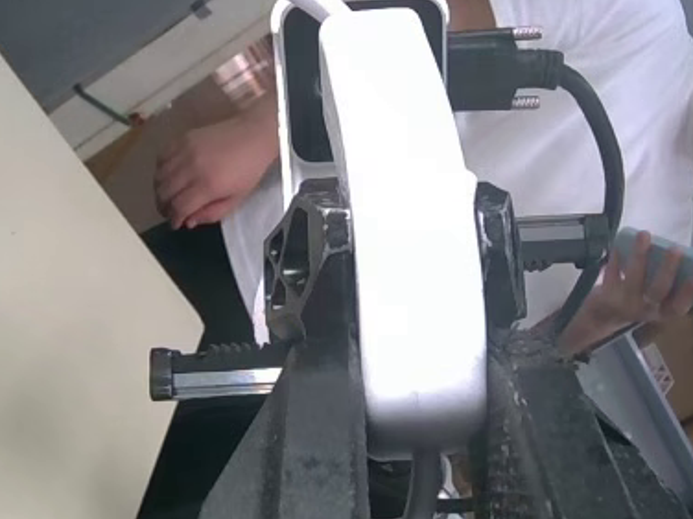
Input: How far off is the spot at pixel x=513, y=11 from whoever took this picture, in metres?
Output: 0.801 m
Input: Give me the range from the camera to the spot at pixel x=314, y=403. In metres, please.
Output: 0.072 m
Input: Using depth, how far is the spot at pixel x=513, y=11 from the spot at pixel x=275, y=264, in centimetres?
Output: 74.6 cm
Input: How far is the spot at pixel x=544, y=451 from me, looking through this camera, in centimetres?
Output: 6.7 cm
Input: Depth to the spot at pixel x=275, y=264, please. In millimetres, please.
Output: 134 mm
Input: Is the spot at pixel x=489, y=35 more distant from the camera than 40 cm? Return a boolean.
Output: False
